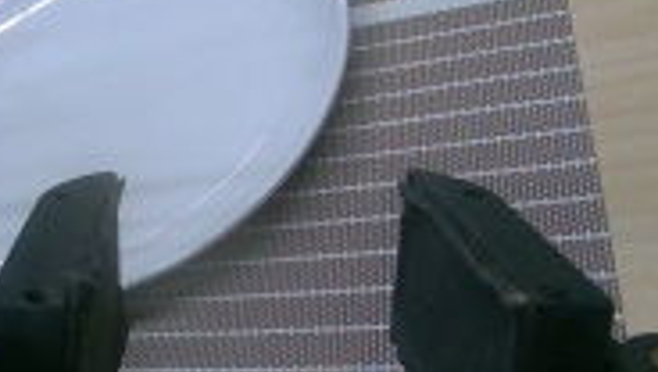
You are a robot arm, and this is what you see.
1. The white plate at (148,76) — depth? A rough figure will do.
32 cm.
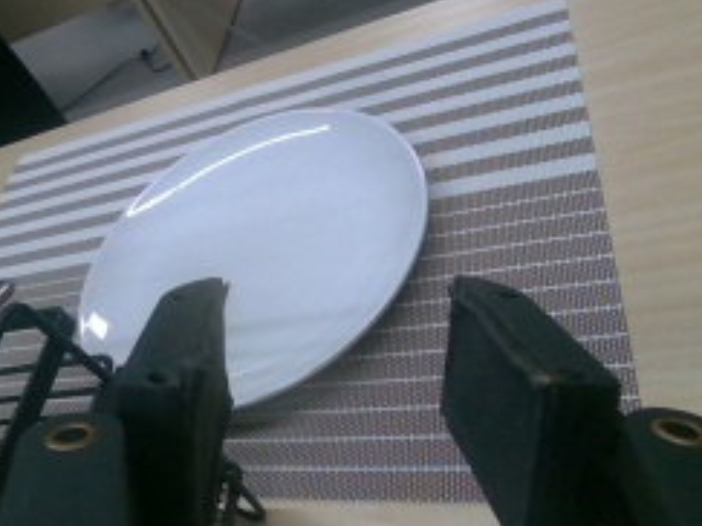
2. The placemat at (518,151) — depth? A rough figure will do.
32 cm.
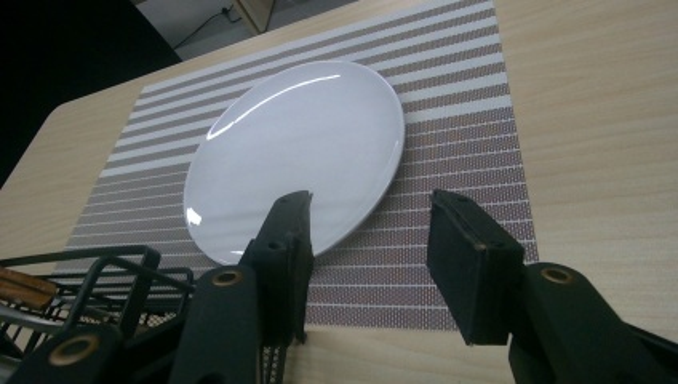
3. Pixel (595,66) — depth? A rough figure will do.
23 cm.
